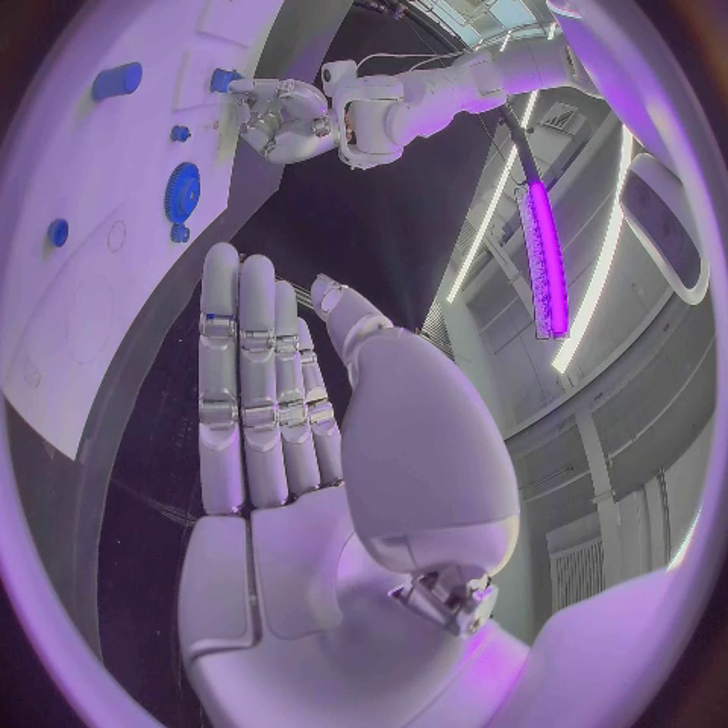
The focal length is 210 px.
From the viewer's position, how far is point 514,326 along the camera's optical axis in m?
2.321

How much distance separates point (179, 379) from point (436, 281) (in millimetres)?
1510

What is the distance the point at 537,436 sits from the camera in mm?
1389

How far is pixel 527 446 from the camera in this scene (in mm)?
1460

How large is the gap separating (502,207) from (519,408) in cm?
269.1

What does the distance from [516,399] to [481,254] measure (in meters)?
1.892

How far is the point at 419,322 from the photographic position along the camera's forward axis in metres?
1.465

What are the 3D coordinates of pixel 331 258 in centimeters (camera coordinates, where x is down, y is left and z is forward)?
(-47.1, 14.8, 108.8)

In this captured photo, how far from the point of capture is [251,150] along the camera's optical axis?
28.9cm

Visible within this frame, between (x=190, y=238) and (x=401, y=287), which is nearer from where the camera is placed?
(x=190, y=238)

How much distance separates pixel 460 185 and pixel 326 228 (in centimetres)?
90.5

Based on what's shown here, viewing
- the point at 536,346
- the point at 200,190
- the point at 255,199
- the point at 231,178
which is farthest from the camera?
the point at 536,346

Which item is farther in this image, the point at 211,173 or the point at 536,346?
the point at 536,346

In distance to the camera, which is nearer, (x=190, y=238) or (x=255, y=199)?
(x=190, y=238)

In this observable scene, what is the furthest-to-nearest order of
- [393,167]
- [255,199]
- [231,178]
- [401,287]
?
[401,287] → [393,167] → [255,199] → [231,178]

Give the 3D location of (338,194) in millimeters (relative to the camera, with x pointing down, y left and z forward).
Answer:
(-707, 98, 934)

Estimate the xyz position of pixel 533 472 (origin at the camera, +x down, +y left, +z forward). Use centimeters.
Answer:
(94.3, -188.6, 160.0)

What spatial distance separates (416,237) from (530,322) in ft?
7.107

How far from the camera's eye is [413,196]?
1021 mm

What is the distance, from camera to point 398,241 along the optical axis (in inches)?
44.82

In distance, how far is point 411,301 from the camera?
4.459 feet

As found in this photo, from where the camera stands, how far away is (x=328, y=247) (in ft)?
3.470

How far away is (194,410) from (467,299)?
11.185 feet
